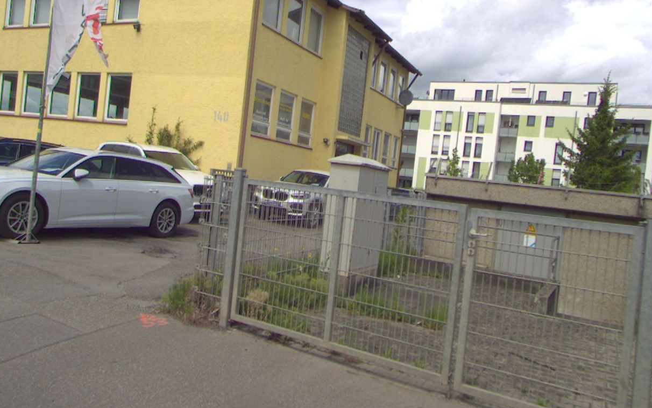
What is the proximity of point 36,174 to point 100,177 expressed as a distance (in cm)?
184

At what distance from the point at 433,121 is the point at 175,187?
59.5m

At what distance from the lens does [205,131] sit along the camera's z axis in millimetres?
16359

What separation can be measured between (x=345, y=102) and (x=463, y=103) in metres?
47.8

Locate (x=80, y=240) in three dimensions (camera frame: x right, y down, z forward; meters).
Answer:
(-4.15, 0.58, 8.80)

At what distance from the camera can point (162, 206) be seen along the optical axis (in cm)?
1003

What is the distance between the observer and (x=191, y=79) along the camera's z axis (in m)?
16.6

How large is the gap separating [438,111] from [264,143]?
52.8 m

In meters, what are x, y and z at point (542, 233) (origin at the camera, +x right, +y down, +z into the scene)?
(4.29, 0.56, 10.81)

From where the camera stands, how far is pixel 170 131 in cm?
1674

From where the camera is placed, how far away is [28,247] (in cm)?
724

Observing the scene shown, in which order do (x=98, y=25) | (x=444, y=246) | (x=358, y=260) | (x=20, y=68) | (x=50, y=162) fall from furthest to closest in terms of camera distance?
1. (x=20, y=68)
2. (x=444, y=246)
3. (x=50, y=162)
4. (x=98, y=25)
5. (x=358, y=260)

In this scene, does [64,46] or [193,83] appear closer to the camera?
[64,46]

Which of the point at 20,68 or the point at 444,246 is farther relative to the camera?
the point at 20,68

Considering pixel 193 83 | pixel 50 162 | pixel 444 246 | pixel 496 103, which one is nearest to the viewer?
pixel 50 162

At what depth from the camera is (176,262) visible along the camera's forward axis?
767 centimetres

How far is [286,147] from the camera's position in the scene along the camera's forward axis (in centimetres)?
1846

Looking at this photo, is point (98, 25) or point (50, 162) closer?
point (98, 25)

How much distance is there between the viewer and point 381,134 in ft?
89.5

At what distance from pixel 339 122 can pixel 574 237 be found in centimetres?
1133

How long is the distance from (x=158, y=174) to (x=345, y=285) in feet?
17.0

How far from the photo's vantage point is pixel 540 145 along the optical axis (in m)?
62.1

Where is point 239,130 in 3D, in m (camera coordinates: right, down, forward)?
(-2.62, -2.13, 15.88)
